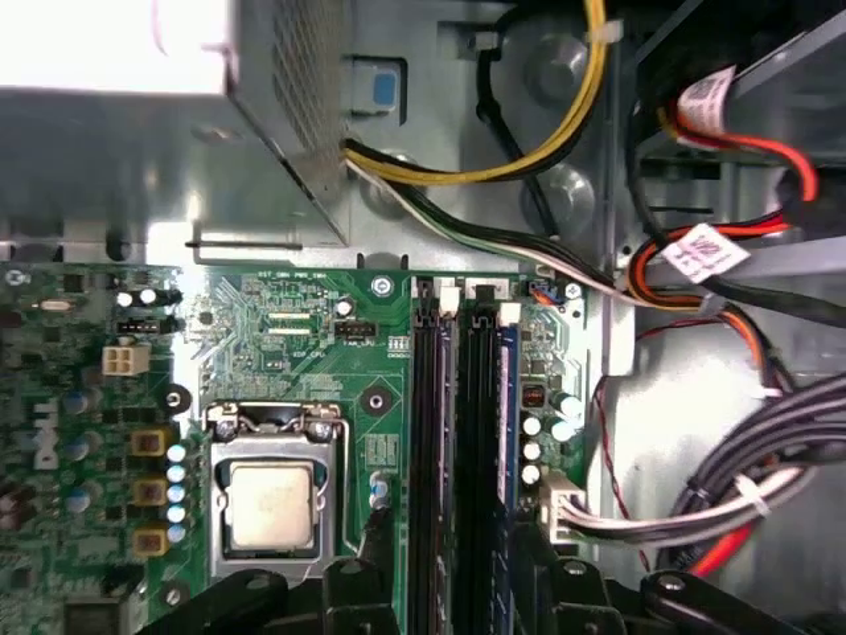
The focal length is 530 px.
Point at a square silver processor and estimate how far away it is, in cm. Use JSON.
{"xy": [269, 492], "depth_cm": 19.2}
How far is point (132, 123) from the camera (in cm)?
6.4
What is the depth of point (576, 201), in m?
0.21
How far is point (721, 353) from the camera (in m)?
0.22
